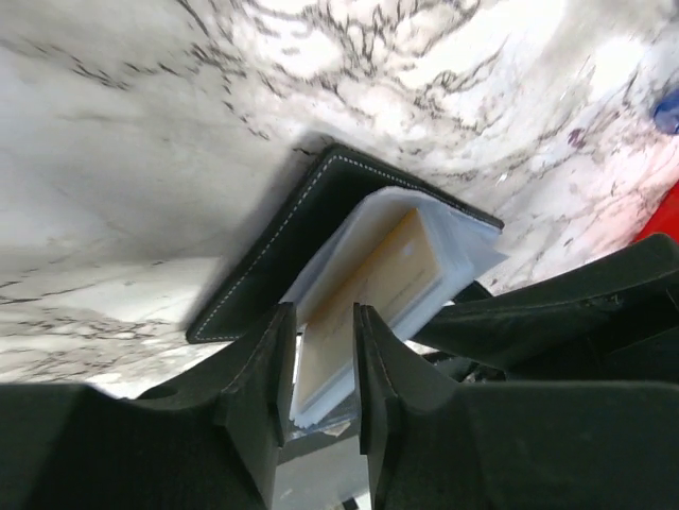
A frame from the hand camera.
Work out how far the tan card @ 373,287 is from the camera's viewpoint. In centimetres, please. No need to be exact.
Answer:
16 cm
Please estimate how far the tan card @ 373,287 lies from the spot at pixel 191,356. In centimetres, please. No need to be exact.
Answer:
9 cm
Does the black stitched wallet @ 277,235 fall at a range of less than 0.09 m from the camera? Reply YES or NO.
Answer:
NO
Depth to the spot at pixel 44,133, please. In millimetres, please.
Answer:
94 mm
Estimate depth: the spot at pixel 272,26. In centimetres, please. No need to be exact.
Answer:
10 cm
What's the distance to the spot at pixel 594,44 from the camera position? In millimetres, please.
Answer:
170 mm
